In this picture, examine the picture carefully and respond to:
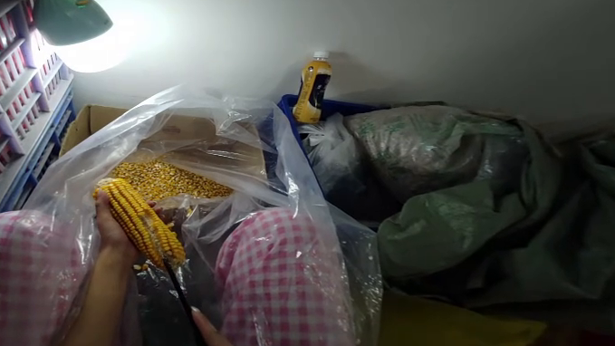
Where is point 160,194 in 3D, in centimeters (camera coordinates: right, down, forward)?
(-37.1, 8.5, 69.9)

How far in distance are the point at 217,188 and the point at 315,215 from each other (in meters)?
0.49

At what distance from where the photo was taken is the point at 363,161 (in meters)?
0.75

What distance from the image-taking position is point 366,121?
0.77 m

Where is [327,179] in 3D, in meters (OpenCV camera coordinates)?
(0.037, 0.016, 0.692)

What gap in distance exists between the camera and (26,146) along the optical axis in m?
0.32

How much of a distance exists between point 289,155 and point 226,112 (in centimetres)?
26.2

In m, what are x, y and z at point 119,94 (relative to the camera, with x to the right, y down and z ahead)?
(-0.463, -0.255, 0.594)

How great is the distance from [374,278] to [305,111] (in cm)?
46.7

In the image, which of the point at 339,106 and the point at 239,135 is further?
the point at 339,106

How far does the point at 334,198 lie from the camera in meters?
0.82

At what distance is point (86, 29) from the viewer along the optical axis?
26.1 cm

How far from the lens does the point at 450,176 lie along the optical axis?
0.68m

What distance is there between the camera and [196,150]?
2.429 feet

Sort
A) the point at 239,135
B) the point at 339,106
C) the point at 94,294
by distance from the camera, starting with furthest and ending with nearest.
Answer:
the point at 339,106 > the point at 239,135 > the point at 94,294

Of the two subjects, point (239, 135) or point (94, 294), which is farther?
point (239, 135)

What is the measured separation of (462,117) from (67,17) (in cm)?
75.3

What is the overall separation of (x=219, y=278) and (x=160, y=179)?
424 millimetres

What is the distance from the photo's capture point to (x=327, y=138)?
71.4 centimetres

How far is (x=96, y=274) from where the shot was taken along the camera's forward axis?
30.4cm

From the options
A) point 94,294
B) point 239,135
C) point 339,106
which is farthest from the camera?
point 339,106

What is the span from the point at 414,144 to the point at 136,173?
0.66 metres

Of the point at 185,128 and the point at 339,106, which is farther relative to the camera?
the point at 339,106
